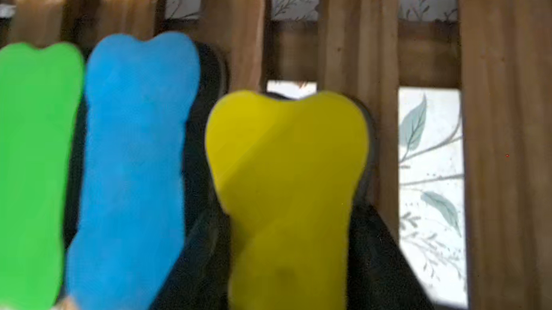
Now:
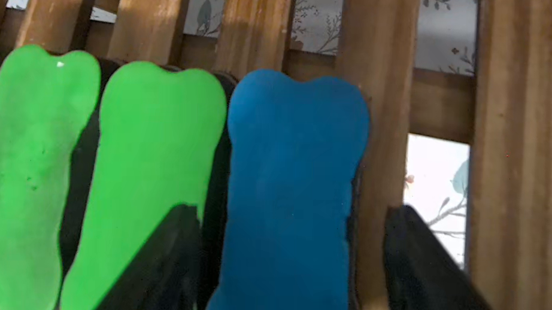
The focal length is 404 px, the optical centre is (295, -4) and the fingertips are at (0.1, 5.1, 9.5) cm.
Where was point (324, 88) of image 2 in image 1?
[164, 43]
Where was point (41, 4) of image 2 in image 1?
out of view
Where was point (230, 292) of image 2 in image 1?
[87, 235]
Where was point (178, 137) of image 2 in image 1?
[45, 105]
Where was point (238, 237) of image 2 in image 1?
[94, 186]
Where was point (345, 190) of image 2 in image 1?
[180, 132]
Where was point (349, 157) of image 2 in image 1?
[183, 101]
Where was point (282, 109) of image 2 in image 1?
[129, 68]
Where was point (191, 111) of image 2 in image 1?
[56, 81]
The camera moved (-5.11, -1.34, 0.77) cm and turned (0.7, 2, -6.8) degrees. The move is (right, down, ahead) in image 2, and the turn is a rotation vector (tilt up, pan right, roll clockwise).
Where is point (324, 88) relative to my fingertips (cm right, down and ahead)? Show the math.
Match in image 1: (164, 43)
Lens distortion: small
Without the rotation = (164, 43) rotated by (-0.7, -2, 6.8) degrees = (143, 32)
Disparity in x = 143 - 324 = -181 px
Pixels from centre = 143 - 295 = -152 px
Depth = (focal length · move right - pixels from centre · move ahead) / disparity = (404 · (-5.11) - (-152) · 0.77) / (-181) = (-2064.44 - (-117.04)) / (-181) = -1947.4 / (-181) = 10.8 cm
Right of the camera = (x - centre x) · depth / focal length = (324 - 295) · 10.8 / 404 = 0.8 cm
Down from the camera = (y - centre y) · depth / focal length = (88 - (-4)) · 10.8 / 404 = 2.5 cm
Offset = (right, down, depth) - fingertips = (0.8, 2.5, 10.8) - (0.1, 5.1, 9.5) = (0.7, -2.6, 1.3) cm
If I closed now, would that point be between the fingertips? no
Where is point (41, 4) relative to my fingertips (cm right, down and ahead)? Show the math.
Match in image 1: out of view, so can't triangulate
Depth by eye ≈ 15.5 cm
Right of the camera = (x - centre x) · depth / focal length = (41 - 295) · 15.5 / 404 = -9.7 cm
Down from the camera = (y - centre y) · depth / focal length = (4 - (-4)) · 15.5 / 404 = 0.3 cm
Offset = (right, down, depth) - fingertips = (-9.7, 0.3, 15.5) - (0.1, 5.1, 9.5) = (-9.8, -4.8, 6.0) cm
If I closed now, would that point be between the fingertips? no
